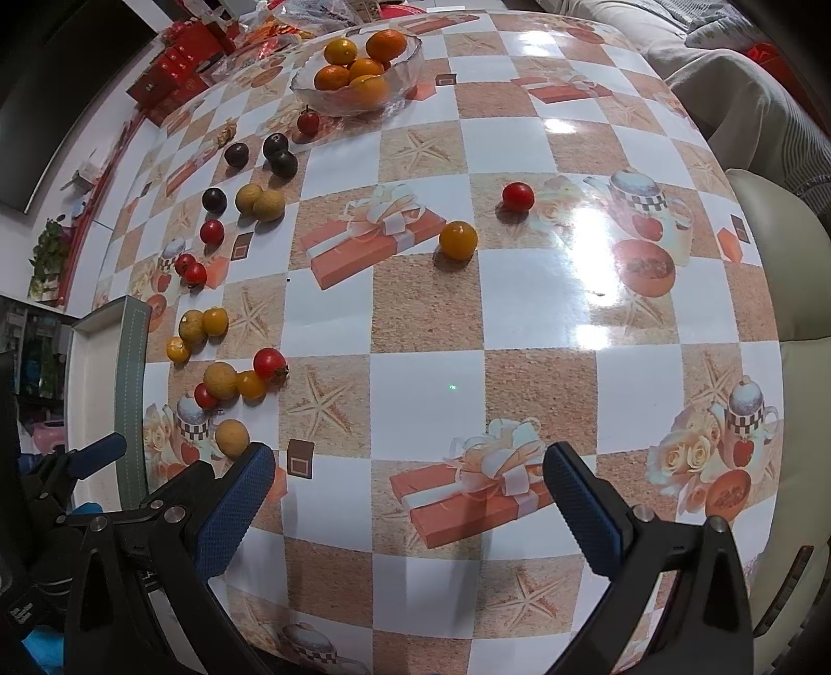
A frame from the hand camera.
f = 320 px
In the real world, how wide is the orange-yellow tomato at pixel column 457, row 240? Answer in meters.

0.022 meters.

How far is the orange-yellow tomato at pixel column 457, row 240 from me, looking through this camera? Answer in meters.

0.175 meters.

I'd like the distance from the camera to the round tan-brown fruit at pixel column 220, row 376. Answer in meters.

0.191 meters.

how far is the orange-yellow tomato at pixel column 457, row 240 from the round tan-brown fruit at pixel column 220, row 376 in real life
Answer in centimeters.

17.6 centimeters.

